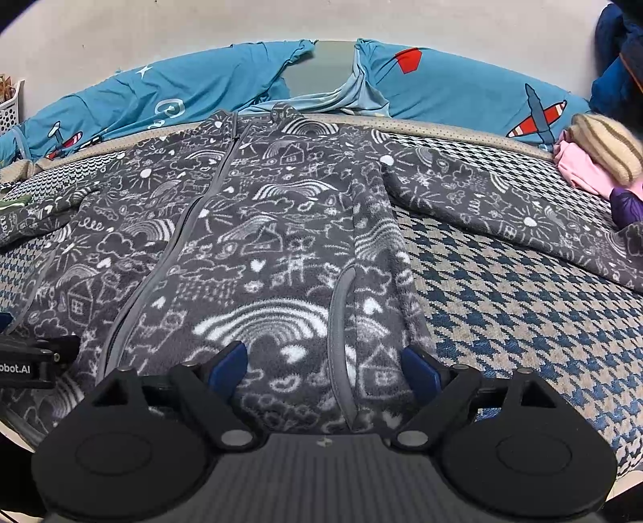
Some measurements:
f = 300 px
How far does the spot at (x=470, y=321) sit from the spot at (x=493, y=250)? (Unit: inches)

3.8 inches

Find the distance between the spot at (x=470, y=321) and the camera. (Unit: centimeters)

17.9 centimeters

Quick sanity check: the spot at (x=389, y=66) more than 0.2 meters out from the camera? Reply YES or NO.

YES

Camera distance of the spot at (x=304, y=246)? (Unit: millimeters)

214 millimeters

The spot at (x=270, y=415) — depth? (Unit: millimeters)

126 millimeters

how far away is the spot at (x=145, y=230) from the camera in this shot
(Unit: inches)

9.5 inches

